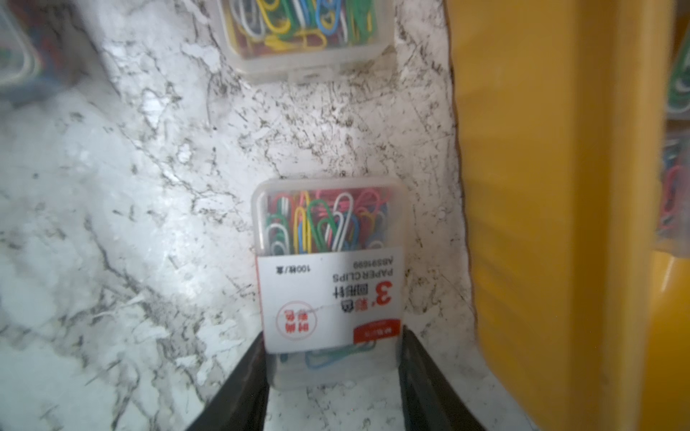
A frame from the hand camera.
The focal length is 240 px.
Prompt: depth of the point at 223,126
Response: Looks like 90 millimetres.

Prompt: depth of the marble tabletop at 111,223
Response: Looks like 87 millimetres.

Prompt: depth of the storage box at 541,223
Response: Looks like 73 millimetres.

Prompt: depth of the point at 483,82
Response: Looks like 84 millimetres.

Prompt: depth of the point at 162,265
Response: Looks like 93 millimetres.

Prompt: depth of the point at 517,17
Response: Looks like 66 millimetres.

